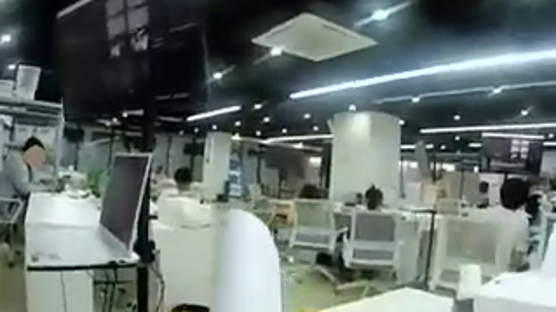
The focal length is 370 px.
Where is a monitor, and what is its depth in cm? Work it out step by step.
Pixel: (128, 180)
Edge pixels: (114, 236), (133, 154)
Size in pixels = sqrt((133 - 114)^2 + (236 - 154)^2) = 84 px
True size ≈ 22.1 cm
Distance from the camera = focal length * true size / size in pixels = 370 * 22.1 / 84 = 97.3 cm
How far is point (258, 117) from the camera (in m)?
5.293
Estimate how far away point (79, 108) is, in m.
0.999
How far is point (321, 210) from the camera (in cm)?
378.4
